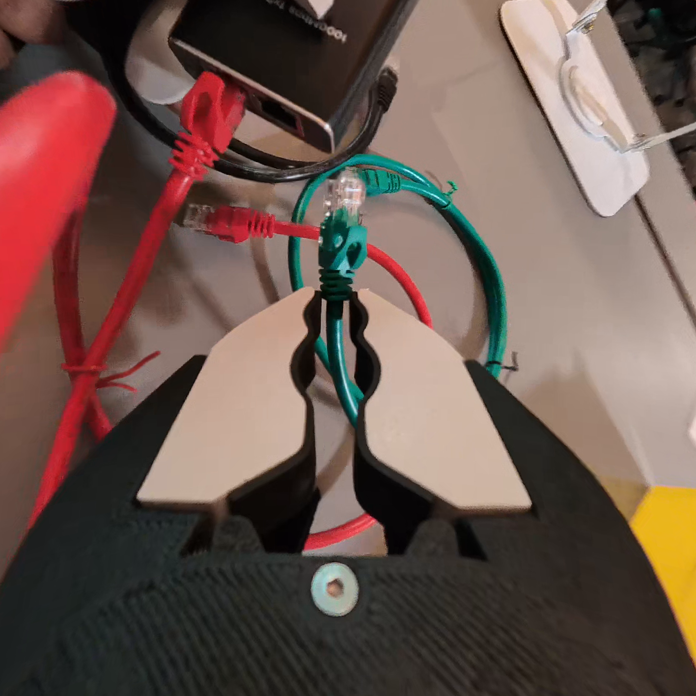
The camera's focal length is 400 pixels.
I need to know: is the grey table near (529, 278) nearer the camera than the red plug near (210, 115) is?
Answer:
No
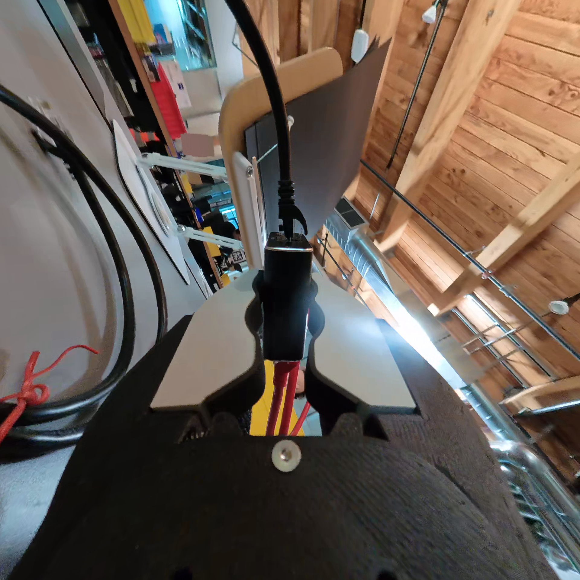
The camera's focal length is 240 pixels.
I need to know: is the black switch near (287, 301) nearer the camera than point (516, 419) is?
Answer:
Yes
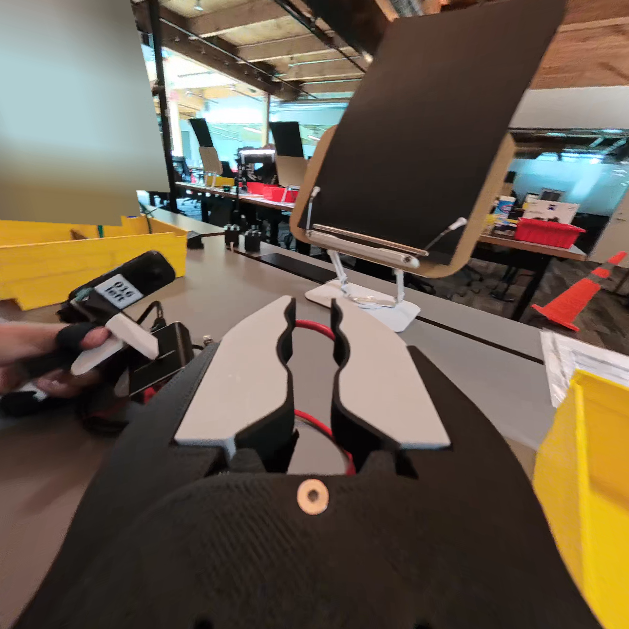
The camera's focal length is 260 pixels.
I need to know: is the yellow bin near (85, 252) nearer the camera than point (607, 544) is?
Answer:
No
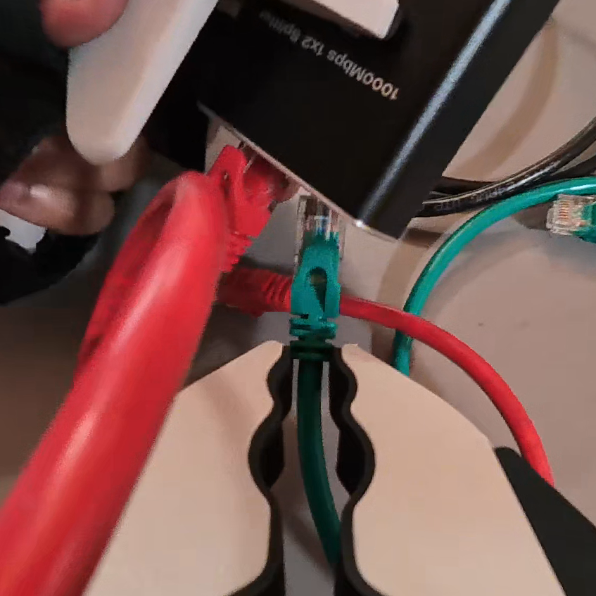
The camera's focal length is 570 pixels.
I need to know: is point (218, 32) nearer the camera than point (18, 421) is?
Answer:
Yes
